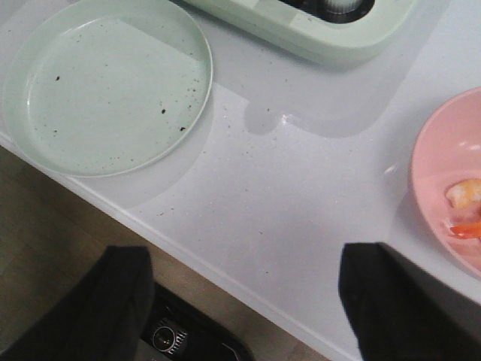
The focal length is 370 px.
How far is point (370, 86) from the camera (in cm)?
32.0
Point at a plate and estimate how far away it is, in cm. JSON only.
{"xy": [109, 82], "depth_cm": 34.0}
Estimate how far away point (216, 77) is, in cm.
33.4
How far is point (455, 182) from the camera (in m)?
0.27
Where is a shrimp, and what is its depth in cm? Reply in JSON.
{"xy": [464, 192], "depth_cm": 26.6}
